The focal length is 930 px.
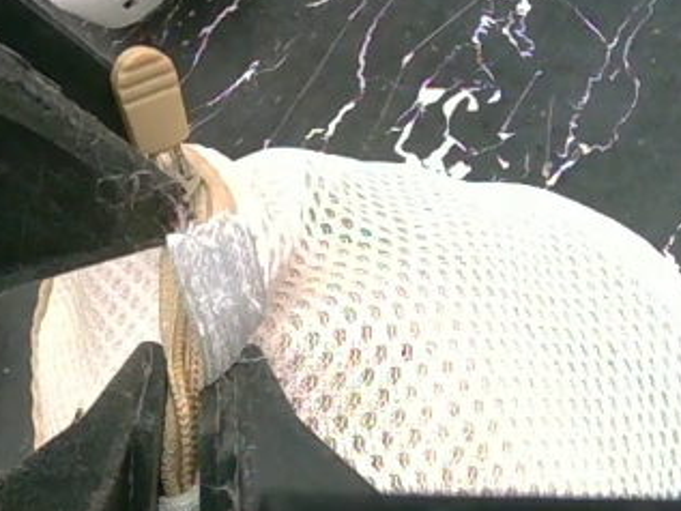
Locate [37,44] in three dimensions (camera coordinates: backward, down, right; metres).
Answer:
(-0.130, -0.031, -0.044)

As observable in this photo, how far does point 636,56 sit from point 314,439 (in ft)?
0.866

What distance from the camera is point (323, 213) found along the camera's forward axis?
0.188 m

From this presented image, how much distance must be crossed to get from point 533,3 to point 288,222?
0.207 metres

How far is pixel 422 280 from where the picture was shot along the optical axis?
0.183 meters

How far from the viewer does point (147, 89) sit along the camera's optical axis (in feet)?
0.456

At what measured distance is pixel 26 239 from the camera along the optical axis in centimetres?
12.5

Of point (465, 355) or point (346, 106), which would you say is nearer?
point (465, 355)

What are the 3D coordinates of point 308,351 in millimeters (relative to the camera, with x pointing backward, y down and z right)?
(-159, 16, -6)

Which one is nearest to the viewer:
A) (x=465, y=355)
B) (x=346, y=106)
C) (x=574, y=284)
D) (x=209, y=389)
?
(x=209, y=389)

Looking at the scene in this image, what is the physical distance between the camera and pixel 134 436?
0.325ft

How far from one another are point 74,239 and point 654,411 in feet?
0.419

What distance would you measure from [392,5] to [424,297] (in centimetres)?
21.7

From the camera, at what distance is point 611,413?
0.191 metres

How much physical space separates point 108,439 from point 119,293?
7.8 centimetres

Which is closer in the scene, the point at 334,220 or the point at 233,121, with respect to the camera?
the point at 334,220

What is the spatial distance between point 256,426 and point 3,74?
48mm

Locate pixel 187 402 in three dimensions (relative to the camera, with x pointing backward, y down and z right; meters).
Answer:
(-0.126, 0.020, -0.021)

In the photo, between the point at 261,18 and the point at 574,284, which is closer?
the point at 574,284

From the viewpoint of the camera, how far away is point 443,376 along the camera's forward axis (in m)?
0.172

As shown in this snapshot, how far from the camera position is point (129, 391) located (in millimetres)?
116

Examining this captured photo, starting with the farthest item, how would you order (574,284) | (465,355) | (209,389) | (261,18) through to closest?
(261,18) > (574,284) > (465,355) > (209,389)

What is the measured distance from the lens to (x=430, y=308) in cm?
17.8
